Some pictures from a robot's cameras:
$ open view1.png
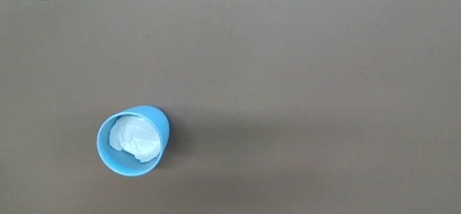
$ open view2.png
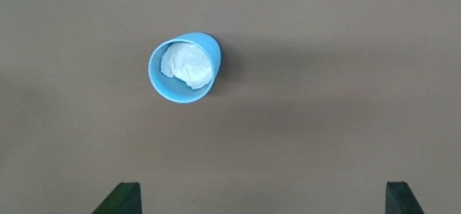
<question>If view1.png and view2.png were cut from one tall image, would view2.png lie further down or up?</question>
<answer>down</answer>
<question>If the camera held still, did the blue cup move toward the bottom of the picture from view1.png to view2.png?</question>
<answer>no</answer>
